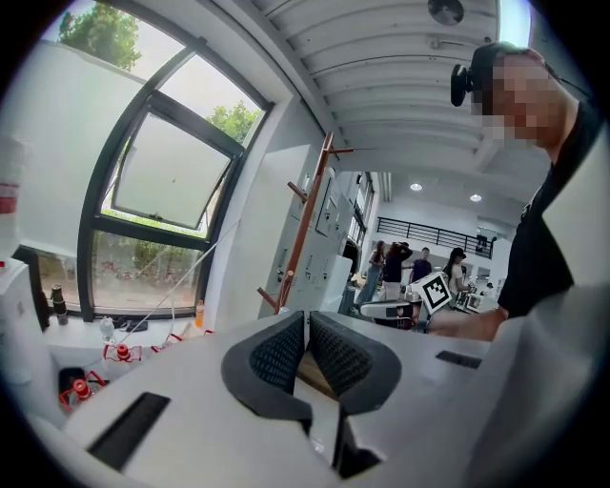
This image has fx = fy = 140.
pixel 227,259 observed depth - 98.0 cm.
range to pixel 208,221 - 116.9 cm.
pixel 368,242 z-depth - 528.1 cm.
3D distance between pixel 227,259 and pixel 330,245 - 88.4 cm.
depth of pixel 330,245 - 132.7 cm.
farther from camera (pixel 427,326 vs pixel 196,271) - Pixel 196,271.
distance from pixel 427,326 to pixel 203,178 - 163.3 cm.
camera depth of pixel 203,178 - 106.8 cm.
